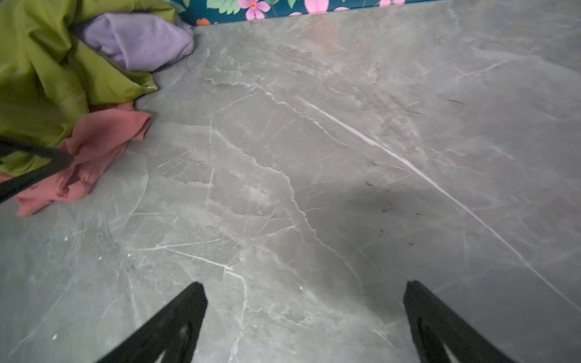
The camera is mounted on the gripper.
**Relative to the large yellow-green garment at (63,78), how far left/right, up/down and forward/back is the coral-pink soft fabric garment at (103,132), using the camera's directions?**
right by 0.058 metres / down by 0.070 metres / back by 0.003 metres

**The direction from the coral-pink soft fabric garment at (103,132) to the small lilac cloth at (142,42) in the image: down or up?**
up

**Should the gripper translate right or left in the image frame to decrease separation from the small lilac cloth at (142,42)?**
left

